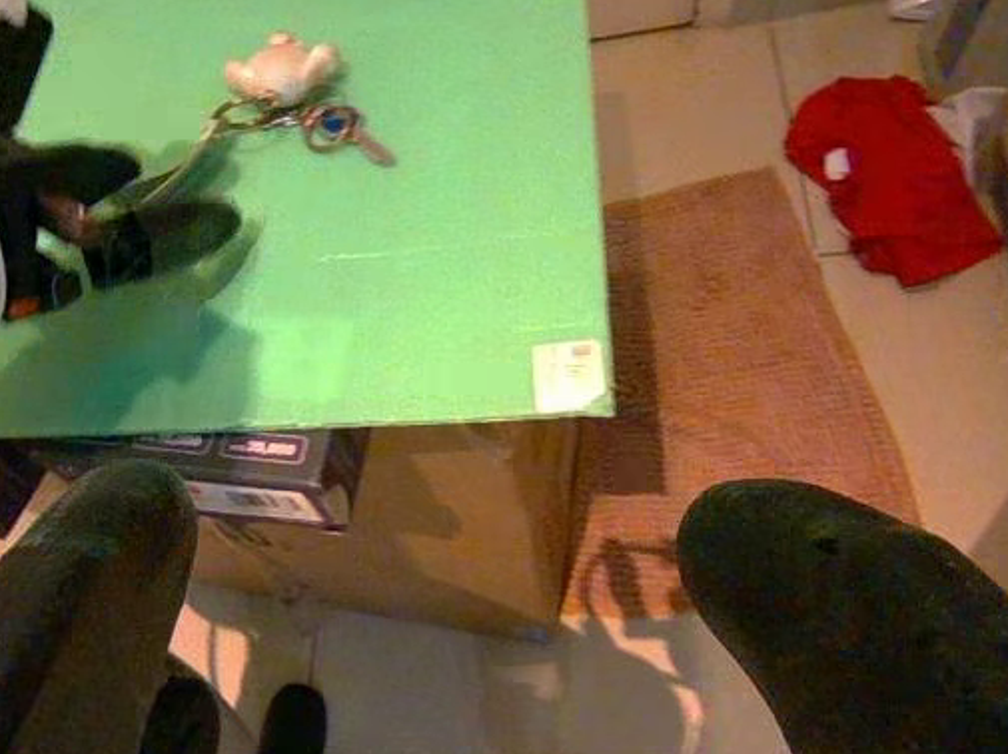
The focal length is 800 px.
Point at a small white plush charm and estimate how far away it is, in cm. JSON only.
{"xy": [278, 78], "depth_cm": 35.8}
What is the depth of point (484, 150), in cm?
34.1
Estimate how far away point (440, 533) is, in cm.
48.7
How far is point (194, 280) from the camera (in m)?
0.343
